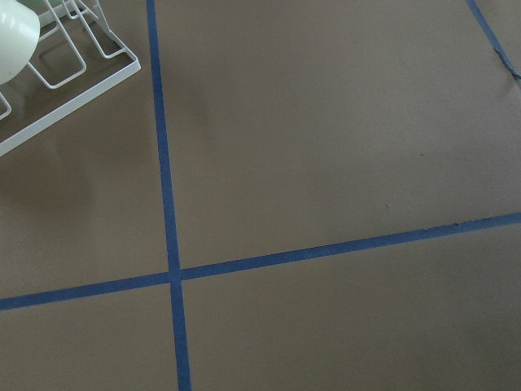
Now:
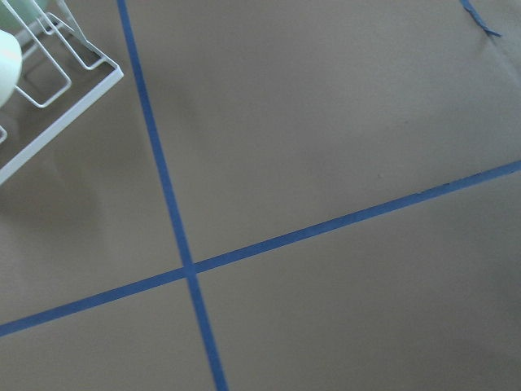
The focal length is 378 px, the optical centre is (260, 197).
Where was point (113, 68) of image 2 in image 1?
[131, 59]
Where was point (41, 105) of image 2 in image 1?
[51, 86]
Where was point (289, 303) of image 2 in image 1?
[274, 326]
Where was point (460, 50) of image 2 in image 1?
[485, 90]
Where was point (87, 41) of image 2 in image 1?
[109, 31]
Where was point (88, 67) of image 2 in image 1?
[106, 55]
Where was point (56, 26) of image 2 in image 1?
[81, 12]
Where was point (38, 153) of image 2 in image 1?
[41, 134]
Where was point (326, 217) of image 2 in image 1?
[325, 240]
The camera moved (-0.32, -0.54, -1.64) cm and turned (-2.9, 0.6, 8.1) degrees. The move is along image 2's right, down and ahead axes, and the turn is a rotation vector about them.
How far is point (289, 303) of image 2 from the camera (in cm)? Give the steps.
In image 1: (274, 326)
Lens distortion: small
Without the rotation = (274, 326) rotated by (2.9, -0.6, -8.1) degrees = (286, 302)
Shift in x = 286 − 289 = -3 px, too small to triangulate
Estimated depth ≈ 33.8 cm
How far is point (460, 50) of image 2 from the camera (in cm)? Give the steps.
In image 1: (485, 90)
Lens distortion: small
Without the rotation = (485, 90) rotated by (2.9, -0.6, -8.1) degrees = (465, 39)
Shift in y = 39 − 50 = -11 px
Pixels from centre = 39 − 197 = -158 px
Depth = (focal length × move down − pixels from centre × move ahead) ÷ shift = (378 × (-0.54) − (-158) × (-1.64)) ÷ (-11) = (-204.12 − 259.12) ÷ (-11) = -463.24 ÷ (-11) = 42.1 cm
